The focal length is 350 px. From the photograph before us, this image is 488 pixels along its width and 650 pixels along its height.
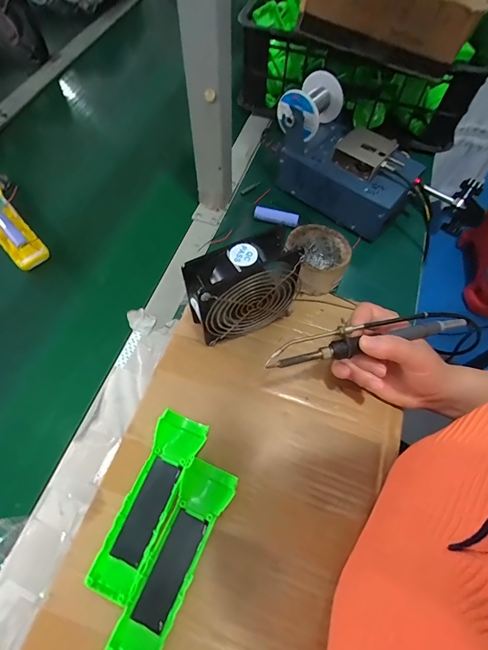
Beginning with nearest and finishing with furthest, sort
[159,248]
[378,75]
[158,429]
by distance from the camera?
[158,429] < [378,75] < [159,248]

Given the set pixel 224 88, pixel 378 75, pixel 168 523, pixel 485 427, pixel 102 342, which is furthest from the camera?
pixel 378 75

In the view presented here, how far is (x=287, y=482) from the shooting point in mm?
364

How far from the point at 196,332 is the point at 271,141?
0.346 m

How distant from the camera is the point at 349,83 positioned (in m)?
0.612

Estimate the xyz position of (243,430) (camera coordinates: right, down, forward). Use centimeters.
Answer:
(0.0, 11.6, 38.8)

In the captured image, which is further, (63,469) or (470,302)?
(470,302)

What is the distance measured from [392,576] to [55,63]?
40.67 inches

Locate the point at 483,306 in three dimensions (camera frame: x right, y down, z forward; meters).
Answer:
(0.831, -0.063, 1.229)

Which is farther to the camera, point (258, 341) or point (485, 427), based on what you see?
point (258, 341)

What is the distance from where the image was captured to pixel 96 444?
380 mm

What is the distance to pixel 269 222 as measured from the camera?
53.5 centimetres

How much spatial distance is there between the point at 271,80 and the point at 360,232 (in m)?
0.372

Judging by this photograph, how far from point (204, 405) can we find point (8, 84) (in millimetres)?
863

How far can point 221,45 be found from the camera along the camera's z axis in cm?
36.6

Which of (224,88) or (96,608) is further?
(224,88)

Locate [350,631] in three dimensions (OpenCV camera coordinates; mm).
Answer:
(76, 217, 251)

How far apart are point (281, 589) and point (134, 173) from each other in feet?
2.492

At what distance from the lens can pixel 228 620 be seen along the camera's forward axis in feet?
1.014

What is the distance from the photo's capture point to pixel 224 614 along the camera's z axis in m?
0.311

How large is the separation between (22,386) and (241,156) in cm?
50.1

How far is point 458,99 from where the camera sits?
2.018ft

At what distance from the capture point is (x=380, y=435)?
0.389 metres
